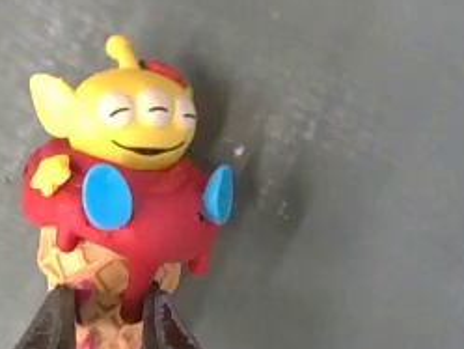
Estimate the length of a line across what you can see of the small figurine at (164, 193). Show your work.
True size: about 4.0 cm
Edges: (41, 234), (232, 171)
Apparent size = sqrt((232 - 41)^2 + (234 - 171)^2) = 201 px
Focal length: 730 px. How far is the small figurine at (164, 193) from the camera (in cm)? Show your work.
Depth = focal length * true size / apparent size = 730 * 4.0 / 201 = 14.5 cm
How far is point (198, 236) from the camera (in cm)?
14.2
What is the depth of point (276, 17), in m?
0.16
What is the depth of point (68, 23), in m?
0.18
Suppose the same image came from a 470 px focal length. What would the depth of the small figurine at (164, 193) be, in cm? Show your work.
Depth = focal length * true size / apparent size = 470 * 4.0 / 201 = 9.4 cm
